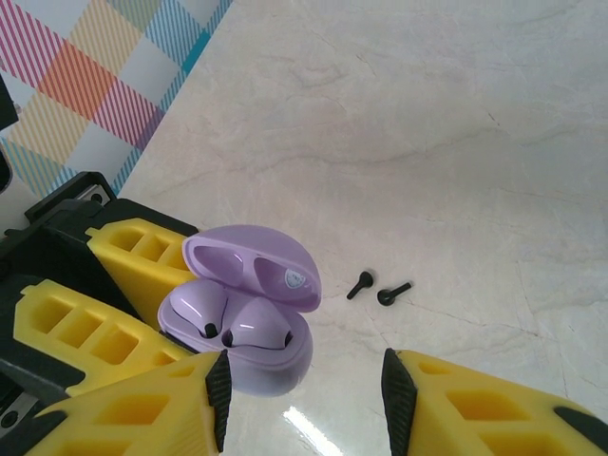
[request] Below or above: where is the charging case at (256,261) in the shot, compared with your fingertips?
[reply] In the shot, the charging case at (256,261) is above the fingertips.
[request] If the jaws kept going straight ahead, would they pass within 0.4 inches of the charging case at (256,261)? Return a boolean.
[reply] False
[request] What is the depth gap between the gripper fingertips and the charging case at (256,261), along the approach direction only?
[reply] The charging case at (256,261): 1.1 inches.
